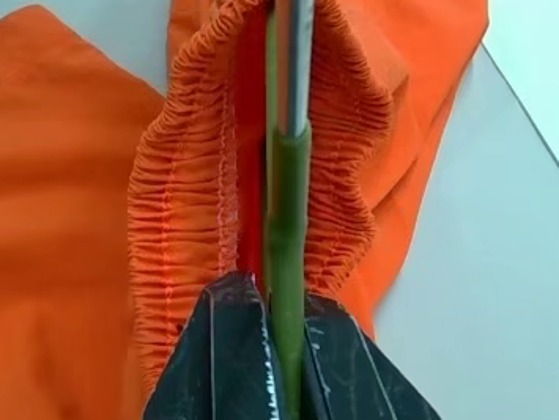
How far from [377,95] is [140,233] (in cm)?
5.0

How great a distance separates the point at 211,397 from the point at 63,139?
0.623 feet

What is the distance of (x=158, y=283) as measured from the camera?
11.2 cm

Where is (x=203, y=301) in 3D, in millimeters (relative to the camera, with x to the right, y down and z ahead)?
(-9, 11, 76)

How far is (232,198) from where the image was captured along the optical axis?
0.111 m

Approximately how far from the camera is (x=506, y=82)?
0.336 m

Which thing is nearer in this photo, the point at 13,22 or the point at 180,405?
the point at 180,405

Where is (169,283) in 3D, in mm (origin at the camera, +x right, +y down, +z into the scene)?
(-20, 14, 112)

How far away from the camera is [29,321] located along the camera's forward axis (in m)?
0.203

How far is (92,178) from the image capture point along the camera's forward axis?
23.0 centimetres

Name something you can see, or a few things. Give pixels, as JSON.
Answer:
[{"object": "thin grey-green wire hanger", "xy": [277, 165]}]

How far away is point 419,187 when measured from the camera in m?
0.254

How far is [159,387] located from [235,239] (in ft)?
0.156

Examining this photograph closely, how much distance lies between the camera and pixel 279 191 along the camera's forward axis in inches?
3.06

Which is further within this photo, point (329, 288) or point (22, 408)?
point (22, 408)

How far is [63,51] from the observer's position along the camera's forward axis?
0.249 m

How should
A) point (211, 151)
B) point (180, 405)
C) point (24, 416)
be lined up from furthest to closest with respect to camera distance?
point (24, 416)
point (211, 151)
point (180, 405)

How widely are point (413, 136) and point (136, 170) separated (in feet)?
0.501
